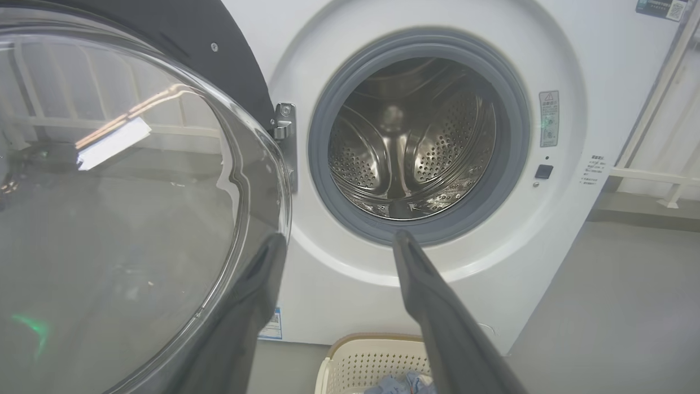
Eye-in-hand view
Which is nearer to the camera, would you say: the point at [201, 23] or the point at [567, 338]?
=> The point at [201, 23].
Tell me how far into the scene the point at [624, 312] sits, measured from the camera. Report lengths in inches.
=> 31.6 inches.
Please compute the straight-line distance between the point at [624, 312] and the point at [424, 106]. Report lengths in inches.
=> 34.4 inches.
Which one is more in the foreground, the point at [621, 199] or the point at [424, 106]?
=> The point at [424, 106].
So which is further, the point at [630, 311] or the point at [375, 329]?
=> The point at [630, 311].
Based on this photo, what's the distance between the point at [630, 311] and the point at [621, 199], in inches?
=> 33.4 inches.
